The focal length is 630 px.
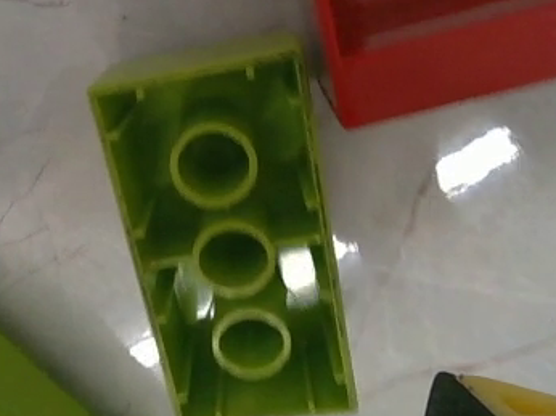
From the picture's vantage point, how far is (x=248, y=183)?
0.095 metres

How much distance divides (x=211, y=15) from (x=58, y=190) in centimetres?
4.4

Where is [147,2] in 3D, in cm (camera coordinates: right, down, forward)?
(-2.2, -3.5, 10.5)

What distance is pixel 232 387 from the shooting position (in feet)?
0.376

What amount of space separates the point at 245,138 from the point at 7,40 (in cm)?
5.0

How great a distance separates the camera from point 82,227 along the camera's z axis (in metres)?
0.121

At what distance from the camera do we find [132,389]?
0.137m

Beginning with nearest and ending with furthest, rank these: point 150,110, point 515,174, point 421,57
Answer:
point 421,57 < point 150,110 < point 515,174

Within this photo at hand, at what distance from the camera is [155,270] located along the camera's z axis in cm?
10.2

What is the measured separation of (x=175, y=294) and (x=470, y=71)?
0.065 m

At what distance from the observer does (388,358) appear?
5.38 inches

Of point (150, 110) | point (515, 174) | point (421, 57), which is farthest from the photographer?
point (515, 174)

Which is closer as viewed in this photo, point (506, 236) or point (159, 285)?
point (159, 285)

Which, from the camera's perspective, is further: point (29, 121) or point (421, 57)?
point (29, 121)

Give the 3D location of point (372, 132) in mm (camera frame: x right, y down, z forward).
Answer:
(17, -14, 117)

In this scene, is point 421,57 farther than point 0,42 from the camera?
No

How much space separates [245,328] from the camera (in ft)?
0.372

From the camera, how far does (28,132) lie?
11.3 cm

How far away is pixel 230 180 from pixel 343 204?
0.098 feet

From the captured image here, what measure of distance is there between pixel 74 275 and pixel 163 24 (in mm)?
54

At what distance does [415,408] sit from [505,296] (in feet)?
0.103

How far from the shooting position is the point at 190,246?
101 millimetres

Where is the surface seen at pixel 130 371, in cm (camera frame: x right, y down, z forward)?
(-3.2, 3.5, 13.5)
